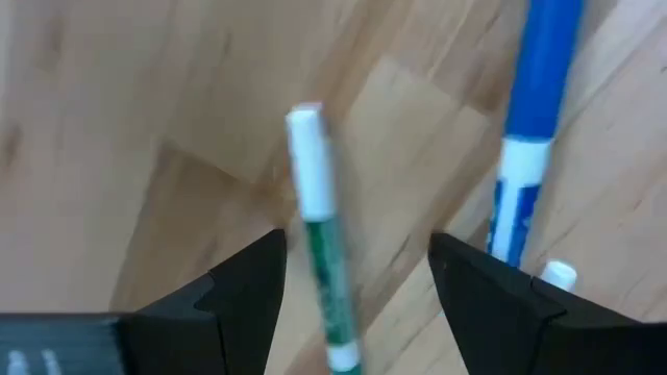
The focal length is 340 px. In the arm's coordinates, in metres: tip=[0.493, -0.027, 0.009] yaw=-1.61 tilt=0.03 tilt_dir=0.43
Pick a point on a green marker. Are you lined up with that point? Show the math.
Green marker: pixel (317, 240)
Where the gripper would land: (367, 248)
Error right in the picture: about -0.015 m
Error up in the picture: about 0.009 m
Picture right, in the arm's axes = (cos(yaw), sin(yaw)) = (cos(-1.61), sin(-1.61)) = (-0.039, -0.999)
Picture up, in the arm's axes = (-sin(yaw), cos(yaw)) = (0.999, -0.039)
Move = error right * picture right + error up * picture up = -0.015 * (-0.039, -0.999) + 0.009 * (0.999, -0.039) = (0.010, 0.015) m
New position = tip + move = (0.493, -0.027) + (0.010, 0.015) = (0.503, -0.012) m
Distance to move = sqrt(0.010^2 + 0.015^2) = 0.018 m
Lined up (within 0.02 m)? 0.018 < 0.02, so yes
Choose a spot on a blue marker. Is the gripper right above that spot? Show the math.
Blue marker: pixel (529, 135)
Where the gripper would land: (367, 248)
Error right in the picture: about 0.034 m
Error up in the picture: about 0.040 m
Picture right, in the arm's axes = (cos(yaw), sin(yaw)) = (cos(-1.61), sin(-1.61)) = (-0.039, -0.999)
Picture up, in the arm's axes = (-sin(yaw), cos(yaw)) = (0.999, -0.039)
Move = error right * picture right + error up * picture up = 0.034 * (-0.039, -0.999) + 0.040 * (0.999, -0.039) = (0.039, -0.036) m
New position = tip + move = (0.493, -0.027) + (0.039, -0.036) = (0.532, -0.063) m
Distance to move = sqrt(0.039^2 + (-0.036)^2) = 0.053 m
Lined up (within 0.02 m)? 0.053 >= 0.02, so no
